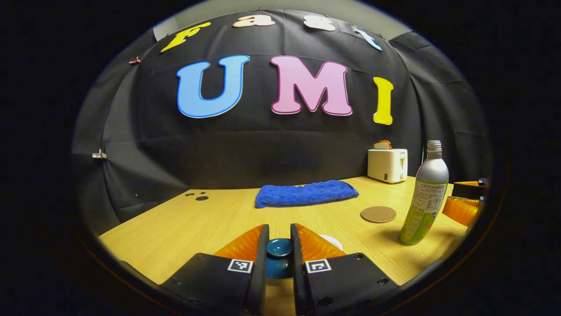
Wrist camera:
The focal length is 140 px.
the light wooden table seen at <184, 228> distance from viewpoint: 10 inches
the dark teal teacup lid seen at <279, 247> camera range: 4 inches
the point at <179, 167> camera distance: 21 inches
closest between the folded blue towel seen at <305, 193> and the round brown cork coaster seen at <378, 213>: The round brown cork coaster
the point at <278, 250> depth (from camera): 4 inches
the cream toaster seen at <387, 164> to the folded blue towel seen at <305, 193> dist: 15 inches
